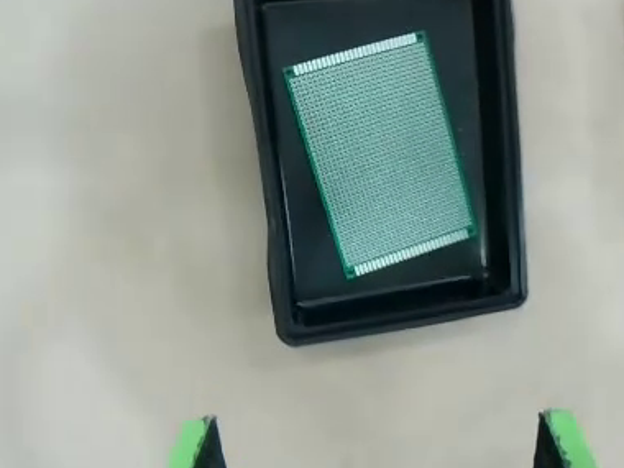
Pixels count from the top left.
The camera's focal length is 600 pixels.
- Between the spot at pixel [68, 91] and the spot at pixel [352, 358], which is at greater depth? Tell me briefly.
- My answer is the spot at pixel [352, 358].
- What is the Euclidean distance between the spot at pixel [181, 163] and the spot at pixel [375, 293]? Give it in centimetres. A rough figure will do. Tell me briefly.
- Close to 13 cm.
- Say the depth of the spot at pixel [317, 166]. Give it in centimetres. A rough figure will do. Tell me briefly.
- 31 cm.
